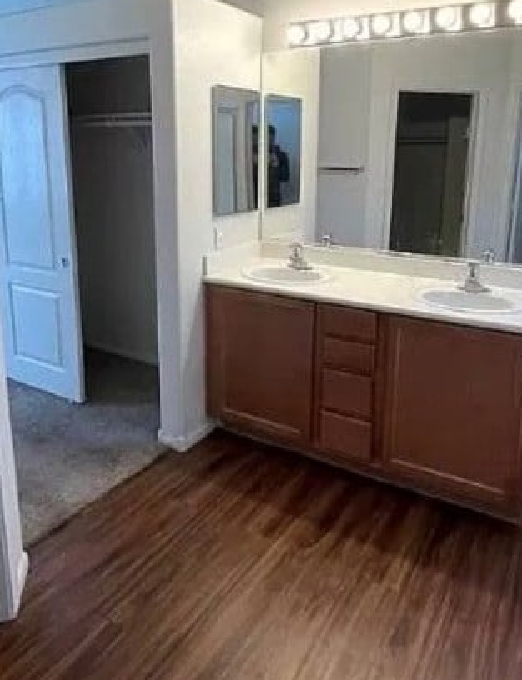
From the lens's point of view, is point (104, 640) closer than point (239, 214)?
Yes

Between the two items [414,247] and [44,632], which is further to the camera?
[414,247]

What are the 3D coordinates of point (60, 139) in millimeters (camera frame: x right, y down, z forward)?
(-1103, -1108, 2765)

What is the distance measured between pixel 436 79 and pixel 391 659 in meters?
2.34

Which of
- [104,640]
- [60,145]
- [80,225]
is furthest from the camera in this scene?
[80,225]

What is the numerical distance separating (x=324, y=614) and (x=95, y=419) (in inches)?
66.4

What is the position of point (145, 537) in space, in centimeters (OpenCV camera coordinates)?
(-47, 75, 238)

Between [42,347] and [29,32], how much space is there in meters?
1.85

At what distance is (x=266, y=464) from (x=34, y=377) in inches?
64.5

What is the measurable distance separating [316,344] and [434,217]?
2.93ft

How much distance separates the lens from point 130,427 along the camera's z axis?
315 cm

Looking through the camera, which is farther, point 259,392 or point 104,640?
point 259,392

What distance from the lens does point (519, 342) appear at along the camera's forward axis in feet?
7.07

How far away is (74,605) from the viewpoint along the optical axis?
2.07 metres

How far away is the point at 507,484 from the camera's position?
238cm

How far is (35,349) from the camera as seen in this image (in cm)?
343

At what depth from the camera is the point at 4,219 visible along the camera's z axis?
318cm

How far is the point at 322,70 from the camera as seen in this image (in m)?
2.70

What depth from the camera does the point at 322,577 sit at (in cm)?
222

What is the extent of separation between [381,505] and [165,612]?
1.02 m

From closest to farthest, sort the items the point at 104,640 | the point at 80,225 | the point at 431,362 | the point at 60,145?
the point at 104,640 < the point at 431,362 < the point at 60,145 < the point at 80,225

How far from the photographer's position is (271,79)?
9.30ft

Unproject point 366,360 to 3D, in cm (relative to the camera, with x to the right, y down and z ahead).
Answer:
(47, 6, 251)
